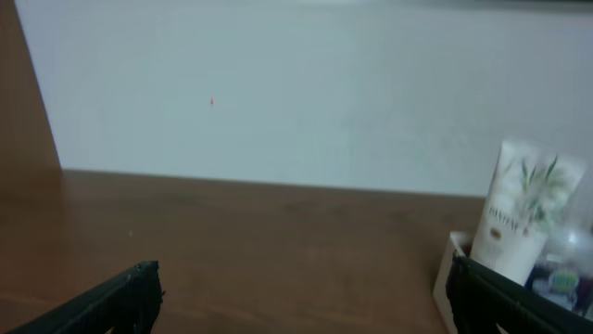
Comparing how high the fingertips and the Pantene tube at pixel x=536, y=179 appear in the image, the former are lower.
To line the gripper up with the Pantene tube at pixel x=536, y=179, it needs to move 20 centimetres right.
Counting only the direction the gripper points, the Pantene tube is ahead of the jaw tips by 15 centimetres.
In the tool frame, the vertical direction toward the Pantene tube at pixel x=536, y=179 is down.
